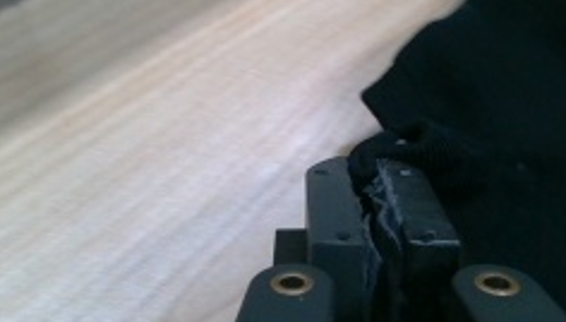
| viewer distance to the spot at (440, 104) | 147 mm. |
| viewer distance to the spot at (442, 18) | 171 mm. |
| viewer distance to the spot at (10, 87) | 138 mm. |
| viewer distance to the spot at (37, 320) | 111 mm. |
